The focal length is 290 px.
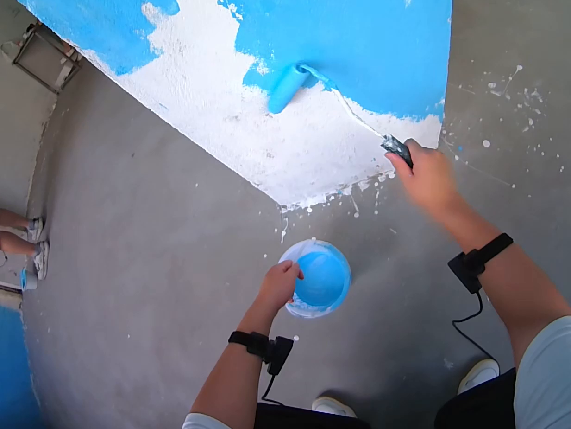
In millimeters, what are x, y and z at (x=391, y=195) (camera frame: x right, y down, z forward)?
(284, -48, 734)

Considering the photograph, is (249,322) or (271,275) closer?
(249,322)

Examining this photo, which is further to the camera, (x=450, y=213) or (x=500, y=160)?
(x=500, y=160)

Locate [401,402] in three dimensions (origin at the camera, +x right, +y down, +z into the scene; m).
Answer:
(0.286, 0.508, 0.592)

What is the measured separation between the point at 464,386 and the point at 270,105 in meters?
0.771

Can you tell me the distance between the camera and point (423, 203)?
1.318 ft

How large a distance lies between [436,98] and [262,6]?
1.292ft

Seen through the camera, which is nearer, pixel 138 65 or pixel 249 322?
pixel 138 65

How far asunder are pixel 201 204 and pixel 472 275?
868 millimetres

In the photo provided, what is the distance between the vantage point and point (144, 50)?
285 mm

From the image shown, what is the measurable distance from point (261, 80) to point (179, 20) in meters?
0.157

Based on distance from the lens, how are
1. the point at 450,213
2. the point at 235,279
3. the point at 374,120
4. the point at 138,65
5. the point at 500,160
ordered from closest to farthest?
the point at 138,65
the point at 450,213
the point at 374,120
the point at 500,160
the point at 235,279

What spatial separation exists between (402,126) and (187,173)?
801 millimetres

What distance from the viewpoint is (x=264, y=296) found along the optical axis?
472mm

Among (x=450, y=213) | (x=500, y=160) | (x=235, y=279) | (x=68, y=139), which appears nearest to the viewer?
(x=450, y=213)

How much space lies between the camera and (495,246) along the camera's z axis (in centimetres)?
32.1

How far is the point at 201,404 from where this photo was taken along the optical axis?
0.325 meters

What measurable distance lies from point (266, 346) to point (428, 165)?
0.387 meters

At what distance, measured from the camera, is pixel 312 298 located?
0.695m

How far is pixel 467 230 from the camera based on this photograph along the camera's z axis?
35.4cm

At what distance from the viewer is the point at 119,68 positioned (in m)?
0.298

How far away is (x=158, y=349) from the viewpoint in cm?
94.3

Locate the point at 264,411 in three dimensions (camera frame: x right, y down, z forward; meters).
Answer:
(-0.057, 0.435, 0.521)
